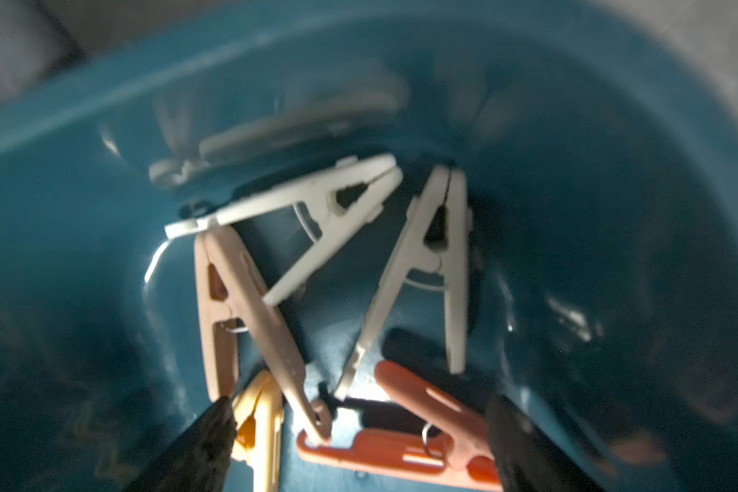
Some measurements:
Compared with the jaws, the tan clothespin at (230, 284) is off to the left.
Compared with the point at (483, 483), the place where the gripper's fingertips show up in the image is higher.
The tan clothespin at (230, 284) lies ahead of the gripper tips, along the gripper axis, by 2 centimetres.
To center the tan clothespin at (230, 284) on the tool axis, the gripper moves 4 centimetres left and 3 centimetres up.
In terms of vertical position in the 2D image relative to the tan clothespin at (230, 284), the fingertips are further down.
